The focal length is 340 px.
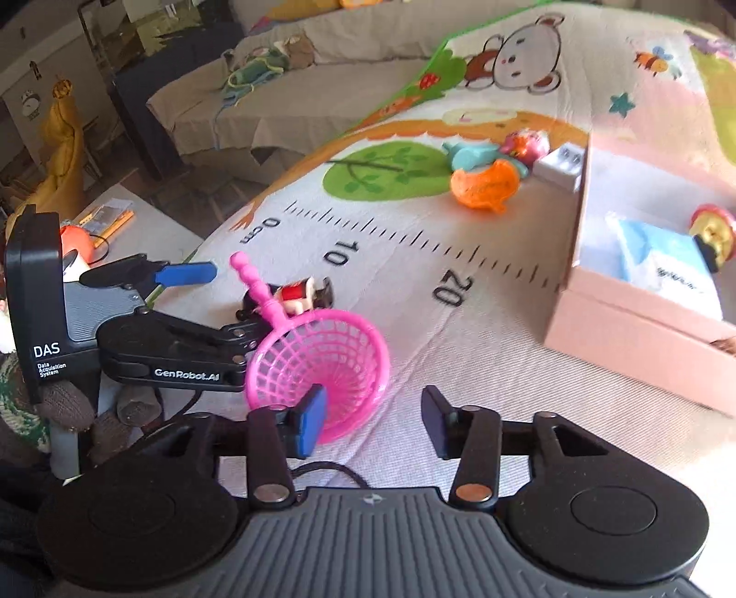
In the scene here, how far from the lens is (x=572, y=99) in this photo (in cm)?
41.8

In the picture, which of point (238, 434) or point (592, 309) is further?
point (592, 309)

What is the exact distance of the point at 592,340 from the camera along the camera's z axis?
16.6 cm

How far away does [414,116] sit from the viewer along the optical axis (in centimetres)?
47.1

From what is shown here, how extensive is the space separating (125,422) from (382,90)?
0.945 metres

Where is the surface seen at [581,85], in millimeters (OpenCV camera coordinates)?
(348, -374, 399)

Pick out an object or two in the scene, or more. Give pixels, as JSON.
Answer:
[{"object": "net", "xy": [318, 363]}]

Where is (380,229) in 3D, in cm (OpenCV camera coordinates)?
(0.7, -7.0, 29.5)

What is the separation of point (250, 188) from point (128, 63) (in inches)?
63.01

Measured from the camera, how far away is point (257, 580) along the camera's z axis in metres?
0.035

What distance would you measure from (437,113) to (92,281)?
500mm

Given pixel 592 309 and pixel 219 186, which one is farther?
pixel 219 186

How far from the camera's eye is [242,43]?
61.17 inches

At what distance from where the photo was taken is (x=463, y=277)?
243 mm

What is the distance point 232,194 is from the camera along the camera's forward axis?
1288 millimetres

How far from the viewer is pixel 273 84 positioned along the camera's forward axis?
48.18 inches

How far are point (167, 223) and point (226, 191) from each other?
69.2cm

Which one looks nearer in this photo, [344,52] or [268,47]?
[344,52]
